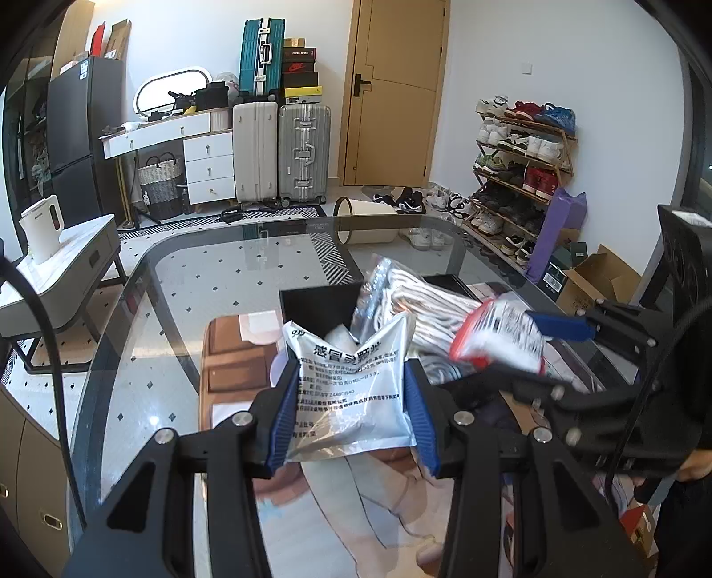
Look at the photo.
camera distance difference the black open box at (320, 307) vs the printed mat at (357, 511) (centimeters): 9.3
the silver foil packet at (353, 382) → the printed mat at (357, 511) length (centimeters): 11.1
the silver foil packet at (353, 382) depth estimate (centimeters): 12.6
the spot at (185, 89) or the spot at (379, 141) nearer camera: spot at (185, 89)
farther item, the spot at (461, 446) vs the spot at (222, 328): spot at (222, 328)
